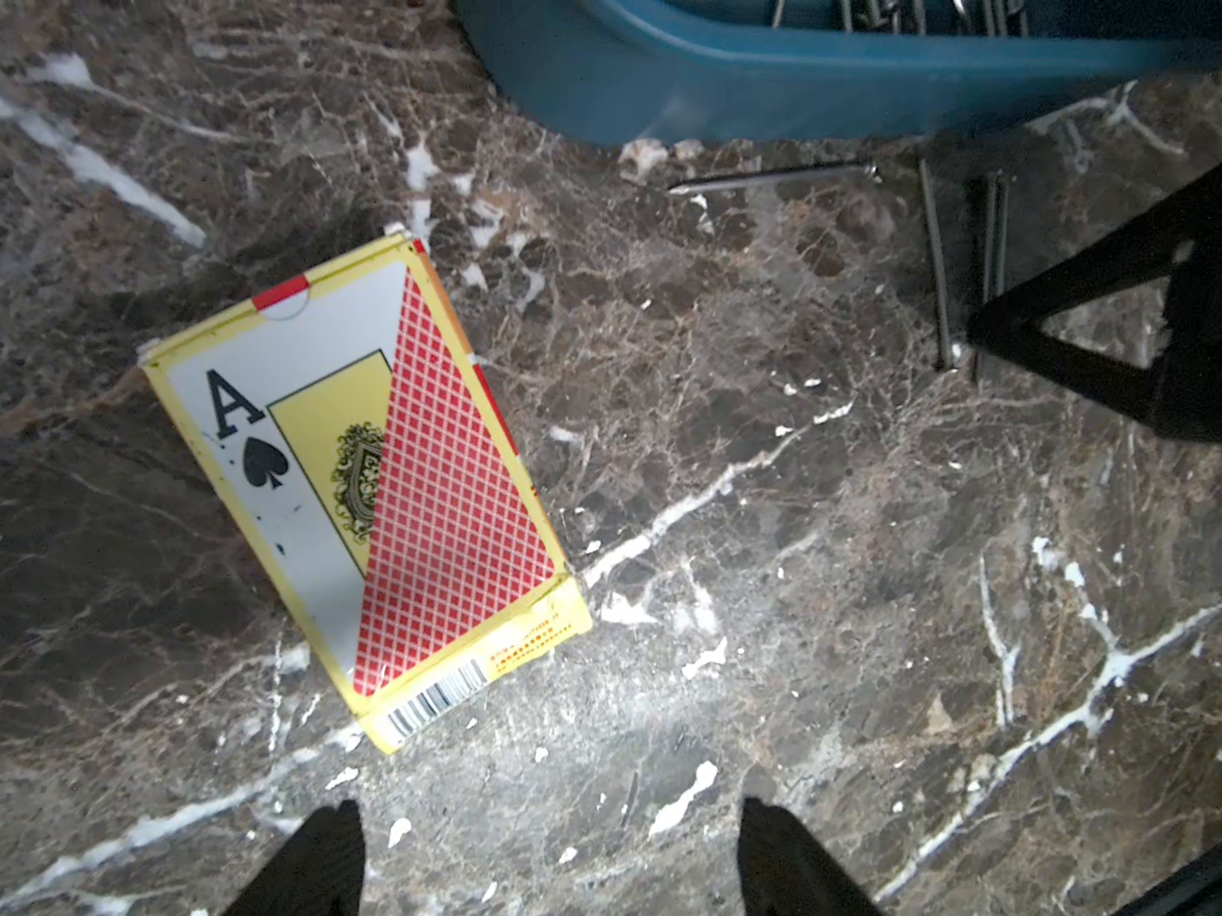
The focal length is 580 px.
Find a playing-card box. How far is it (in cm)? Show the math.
Position in the image: (323, 394)
Opposite edges: (272, 289), (489, 681)
Apparent size = √((489 - 272)² + (681 - 289)²) = 448 px
True size ≈ 10.3 cm
Depth = focal length · true size / apparent size = 580 · 10.3 / 448 = 13.3 cm
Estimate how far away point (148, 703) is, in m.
0.146
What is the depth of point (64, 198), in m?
0.133
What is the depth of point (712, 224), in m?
0.183
